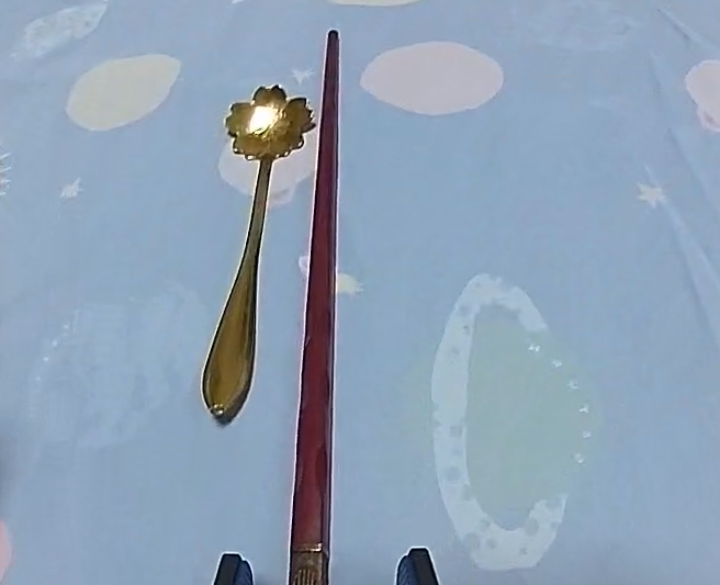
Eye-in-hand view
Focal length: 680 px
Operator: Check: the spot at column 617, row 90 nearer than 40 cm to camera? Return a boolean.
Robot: true
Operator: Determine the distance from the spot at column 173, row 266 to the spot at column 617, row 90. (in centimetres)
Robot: 15.7
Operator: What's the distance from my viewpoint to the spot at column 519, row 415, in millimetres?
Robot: 146
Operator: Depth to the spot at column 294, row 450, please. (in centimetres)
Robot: 14.7
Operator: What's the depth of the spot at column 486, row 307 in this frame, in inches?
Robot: 6.5
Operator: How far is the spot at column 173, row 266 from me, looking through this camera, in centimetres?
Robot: 18.8
